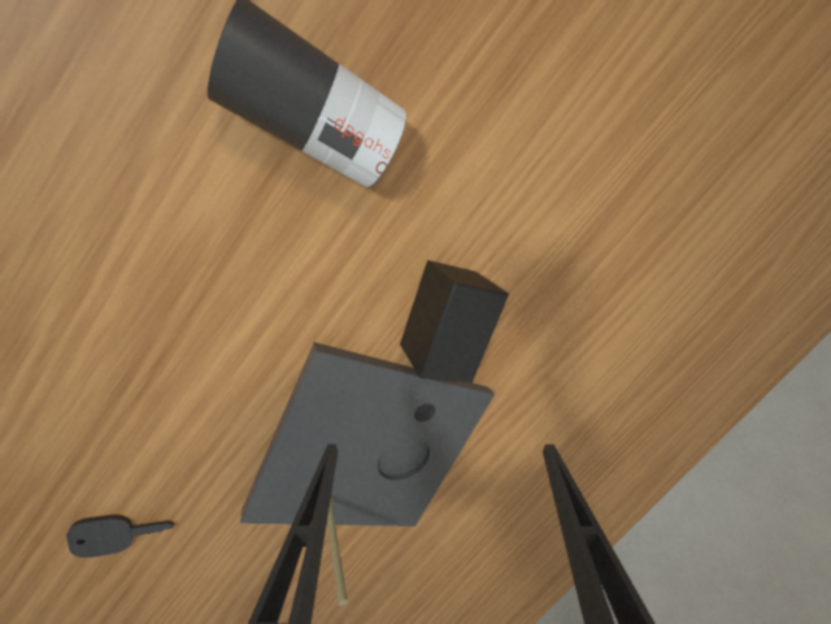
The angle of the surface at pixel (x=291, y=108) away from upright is 68 degrees.
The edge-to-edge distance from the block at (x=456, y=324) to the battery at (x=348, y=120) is 5.2 cm.
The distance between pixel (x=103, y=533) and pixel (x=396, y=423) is 16.5 cm.
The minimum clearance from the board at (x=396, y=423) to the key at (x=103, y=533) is 3.5 cm.
